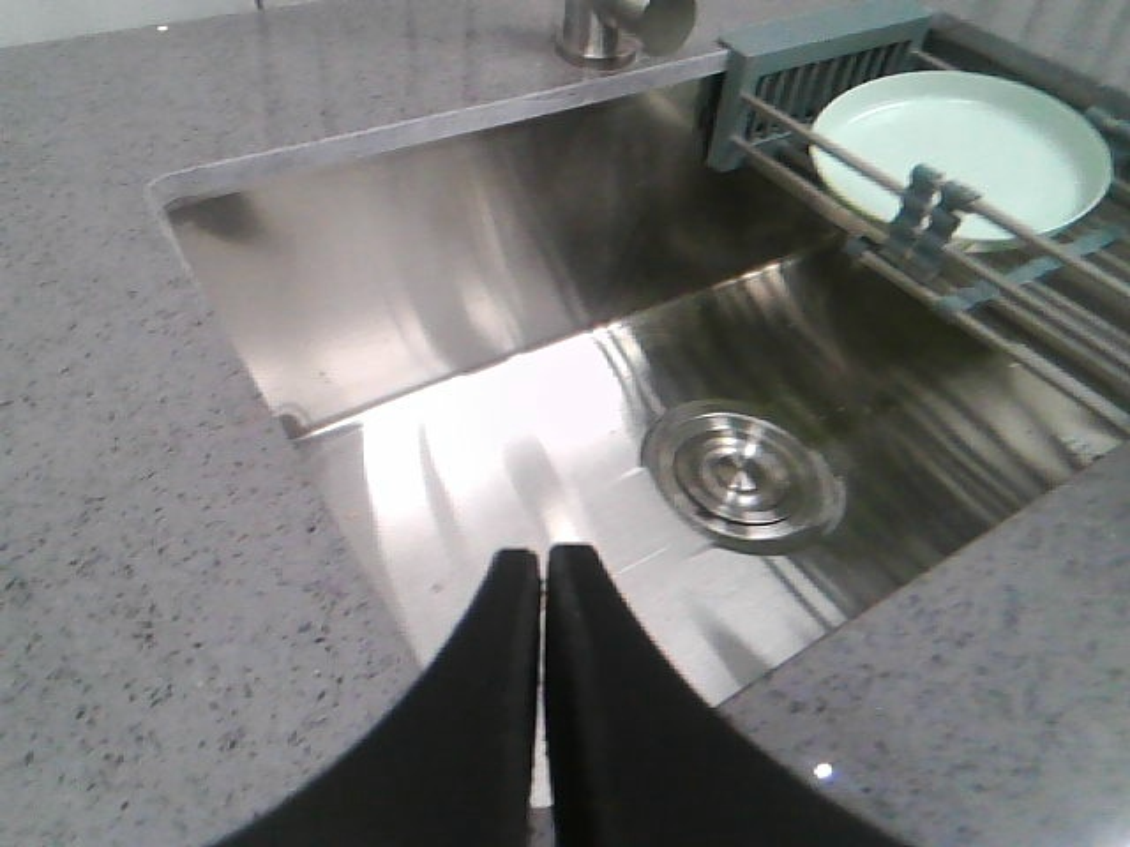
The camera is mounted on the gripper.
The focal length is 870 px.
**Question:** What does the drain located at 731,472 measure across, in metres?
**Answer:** 0.133 metres.

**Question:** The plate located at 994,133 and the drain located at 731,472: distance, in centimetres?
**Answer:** 30.8 centimetres.

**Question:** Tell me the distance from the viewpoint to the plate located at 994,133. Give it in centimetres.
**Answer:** 62.3 centimetres.

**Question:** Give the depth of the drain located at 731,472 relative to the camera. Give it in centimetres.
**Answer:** 59.5 centimetres.

